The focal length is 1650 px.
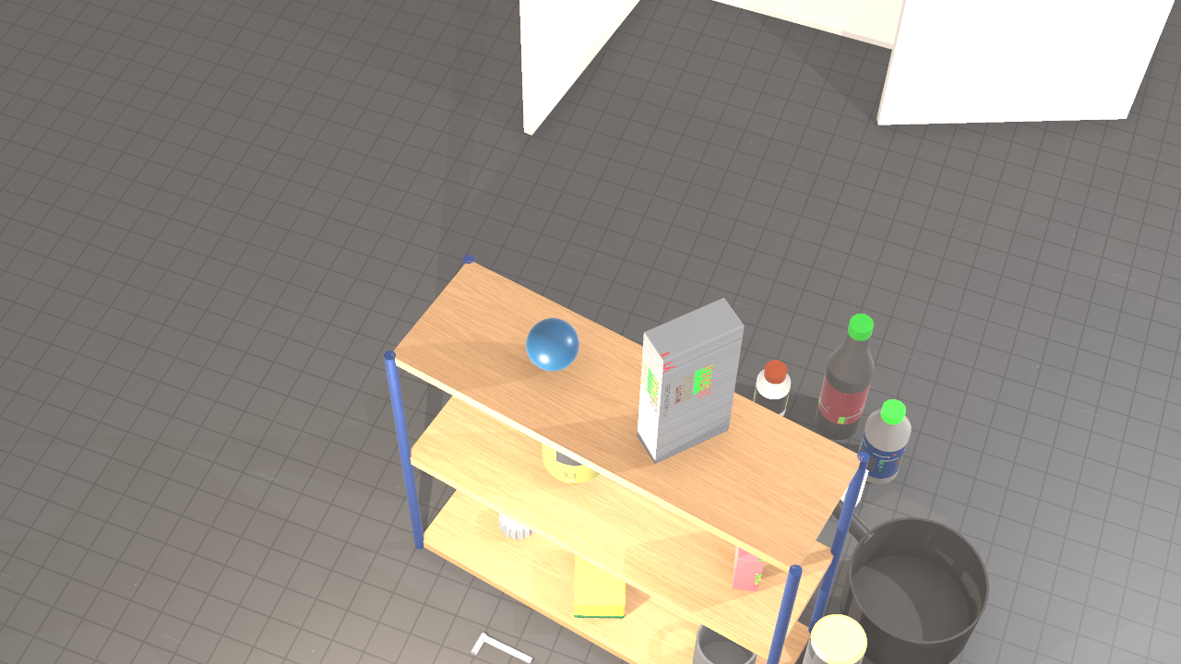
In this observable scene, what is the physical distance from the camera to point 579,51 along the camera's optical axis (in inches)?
100.84

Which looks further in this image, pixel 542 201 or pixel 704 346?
pixel 542 201

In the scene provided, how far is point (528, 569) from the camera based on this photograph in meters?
2.095

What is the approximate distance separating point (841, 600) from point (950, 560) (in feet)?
0.488

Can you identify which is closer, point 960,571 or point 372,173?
point 960,571

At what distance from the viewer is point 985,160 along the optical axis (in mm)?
2517

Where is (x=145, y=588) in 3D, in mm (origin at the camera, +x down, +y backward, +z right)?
(326, -2090, -565)

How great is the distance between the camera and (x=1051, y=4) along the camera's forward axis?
7.730 feet

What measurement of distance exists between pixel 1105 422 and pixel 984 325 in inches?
8.51

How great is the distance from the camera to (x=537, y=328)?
173.2 cm

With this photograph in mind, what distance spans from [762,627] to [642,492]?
253 mm

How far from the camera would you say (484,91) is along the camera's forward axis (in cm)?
258.7

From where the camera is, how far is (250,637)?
2.053 m

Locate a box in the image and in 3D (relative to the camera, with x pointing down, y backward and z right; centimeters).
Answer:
(688, 379), at (4.6, -159.4, 9.5)

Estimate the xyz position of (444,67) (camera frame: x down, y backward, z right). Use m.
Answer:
(-0.420, -2.616, -0.232)

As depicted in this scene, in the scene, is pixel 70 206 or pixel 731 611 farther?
pixel 70 206

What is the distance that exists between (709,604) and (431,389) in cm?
59.7

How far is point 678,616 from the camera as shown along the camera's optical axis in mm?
2060
